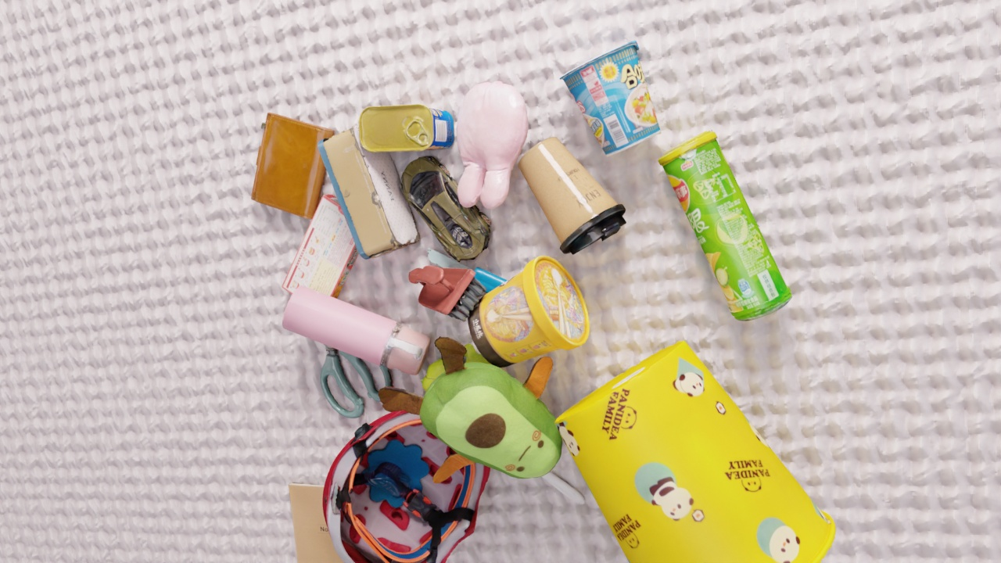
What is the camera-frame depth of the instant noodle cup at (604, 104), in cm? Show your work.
Edges: (597, 57), (639, 141)
Physical size across the view ≈ 11.1 cm
Size in the image = √((639 − 597)² + (141 − 57)²) = 94 px
Focal length ≈ 720 px
Distance = focal length × physical size ÷ size in the image = 720 × 11.1 ÷ 94 = 85.0 cm
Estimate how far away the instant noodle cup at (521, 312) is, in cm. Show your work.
Edges: (470, 334), (581, 293)
Physical size across the view ≈ 14.7 cm
Size in the image = √((581 − 470)² + (334 − 293)²) = 118 px
Distance = focal length × physical size ÷ size in the image = 720 × 14.7 ÷ 118 = 89.7 cm
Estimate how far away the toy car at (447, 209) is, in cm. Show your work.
Edges: (406, 165), (481, 252)
Physical size across the view ≈ 15.3 cm
Size in the image = √((481 − 406)² + (252 − 165)²) = 115 px
Distance = focal length × physical size ÷ size in the image = 720 × 15.3 ÷ 115 = 95.8 cm
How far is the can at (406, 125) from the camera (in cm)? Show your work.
Edges: (358, 130), (454, 125)
Physical size across the view ≈ 12.5 cm
Size in the image = √((454 − 358)² + (130 − 125)²) = 96 px
Distance = focal length × physical size ÷ size in the image = 720 × 12.5 ÷ 96 = 93.8 cm
